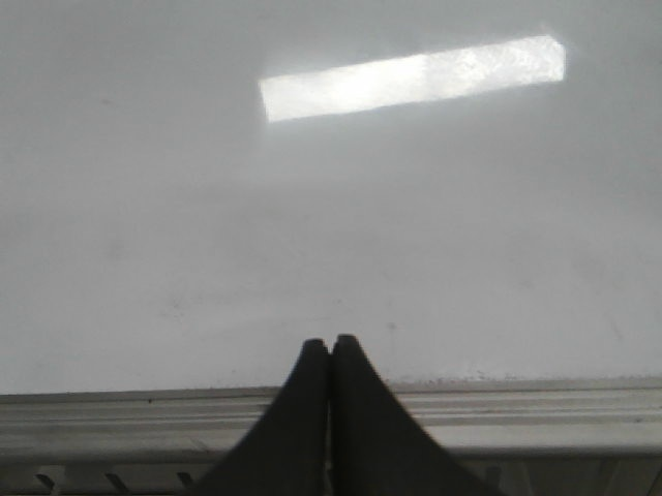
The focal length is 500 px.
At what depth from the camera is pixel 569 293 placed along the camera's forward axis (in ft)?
0.49

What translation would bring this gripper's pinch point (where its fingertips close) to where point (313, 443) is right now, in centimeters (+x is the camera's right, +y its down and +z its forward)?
(-0.4, -0.2, -4.4)

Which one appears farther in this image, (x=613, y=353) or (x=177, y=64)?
(x=177, y=64)

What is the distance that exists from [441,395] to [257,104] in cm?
10.9

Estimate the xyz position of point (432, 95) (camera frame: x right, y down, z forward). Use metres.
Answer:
(0.032, -0.046, 0.164)

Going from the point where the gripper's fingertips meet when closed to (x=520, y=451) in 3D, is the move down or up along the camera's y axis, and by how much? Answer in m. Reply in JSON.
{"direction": "down", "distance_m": 0.029}

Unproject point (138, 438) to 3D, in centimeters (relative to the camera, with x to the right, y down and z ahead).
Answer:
(-6.0, 6.2, 15.6)

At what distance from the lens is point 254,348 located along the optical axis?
0.16 meters

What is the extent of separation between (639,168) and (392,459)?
0.13 m

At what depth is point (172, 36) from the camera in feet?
0.58

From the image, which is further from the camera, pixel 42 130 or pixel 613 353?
pixel 42 130

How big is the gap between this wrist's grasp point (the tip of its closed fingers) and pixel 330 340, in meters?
0.04

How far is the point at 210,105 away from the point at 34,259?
78mm

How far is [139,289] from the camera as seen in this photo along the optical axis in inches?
6.50

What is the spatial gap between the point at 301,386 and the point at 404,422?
2.0 centimetres

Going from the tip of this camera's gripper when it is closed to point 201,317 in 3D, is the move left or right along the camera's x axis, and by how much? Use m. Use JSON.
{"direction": "left", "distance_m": 0.043}

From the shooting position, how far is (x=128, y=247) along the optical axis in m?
0.17

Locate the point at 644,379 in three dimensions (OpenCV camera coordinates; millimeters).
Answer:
(88, 41, 145)

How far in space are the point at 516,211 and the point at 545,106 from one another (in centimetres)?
3.4

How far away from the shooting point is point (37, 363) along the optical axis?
165 mm

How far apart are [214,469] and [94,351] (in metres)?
0.12

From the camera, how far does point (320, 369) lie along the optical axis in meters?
0.10

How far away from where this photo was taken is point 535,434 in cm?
14.4

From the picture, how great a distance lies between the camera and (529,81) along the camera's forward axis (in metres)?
0.16
